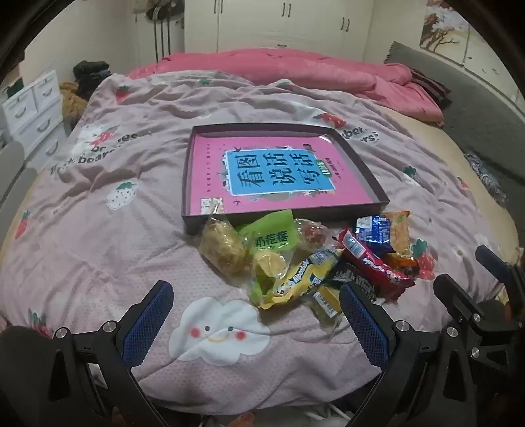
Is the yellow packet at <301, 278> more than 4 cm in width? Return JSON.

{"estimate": false}

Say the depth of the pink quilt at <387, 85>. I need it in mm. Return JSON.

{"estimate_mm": 793}

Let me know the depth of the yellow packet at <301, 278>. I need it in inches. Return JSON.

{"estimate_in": 7.7}

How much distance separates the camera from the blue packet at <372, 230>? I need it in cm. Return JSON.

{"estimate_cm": 23.7}

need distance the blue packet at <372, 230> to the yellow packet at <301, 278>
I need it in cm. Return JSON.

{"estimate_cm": 12.4}

